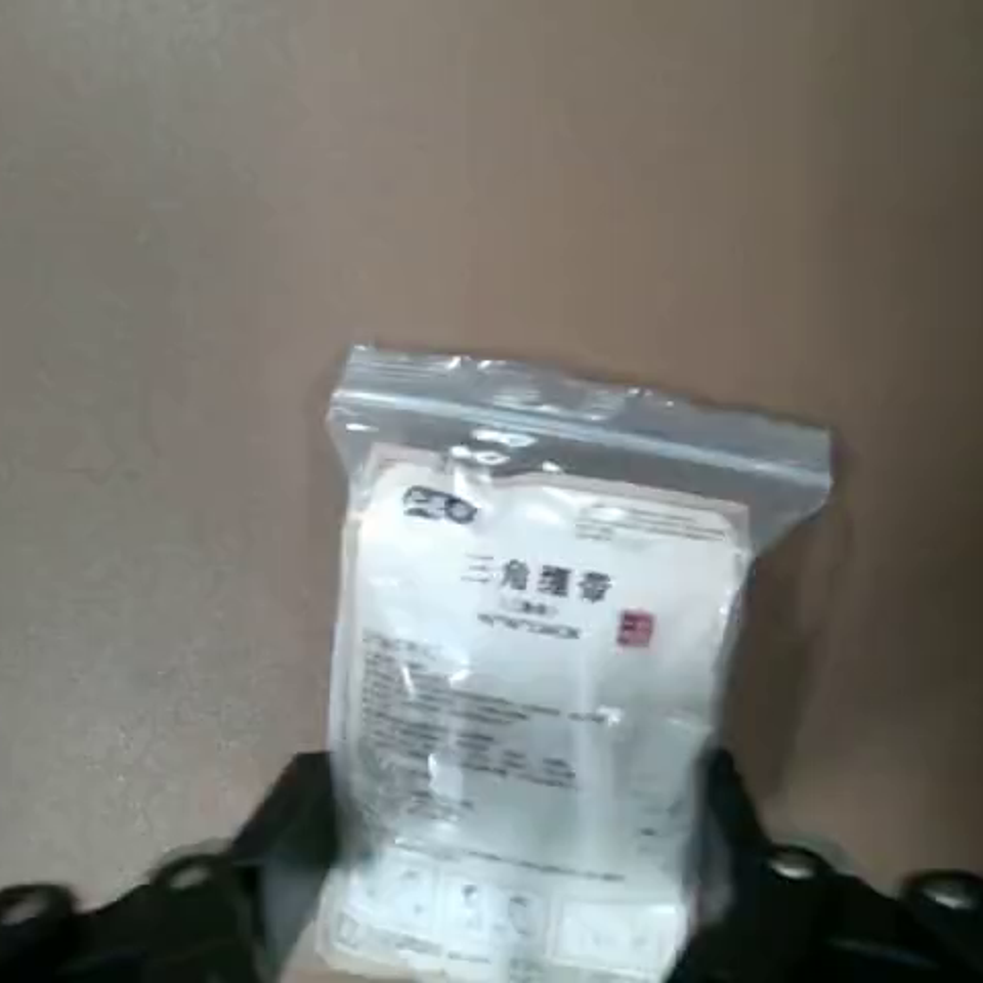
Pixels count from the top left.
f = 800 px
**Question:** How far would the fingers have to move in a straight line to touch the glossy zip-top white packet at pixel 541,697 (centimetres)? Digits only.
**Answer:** 3.0

